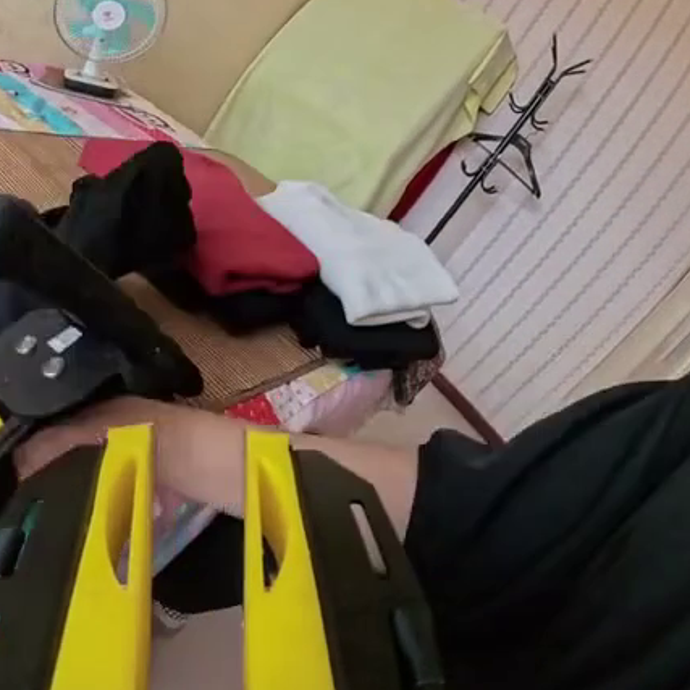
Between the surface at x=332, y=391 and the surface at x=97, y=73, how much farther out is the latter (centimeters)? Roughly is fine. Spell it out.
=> Fifty-two centimetres.
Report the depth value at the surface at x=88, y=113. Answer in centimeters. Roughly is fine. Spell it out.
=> One hundred three centimetres.
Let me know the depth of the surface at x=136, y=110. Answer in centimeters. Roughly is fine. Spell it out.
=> One hundred twenty-four centimetres.
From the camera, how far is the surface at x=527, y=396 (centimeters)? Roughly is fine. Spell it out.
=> Two hundred twenty centimetres.
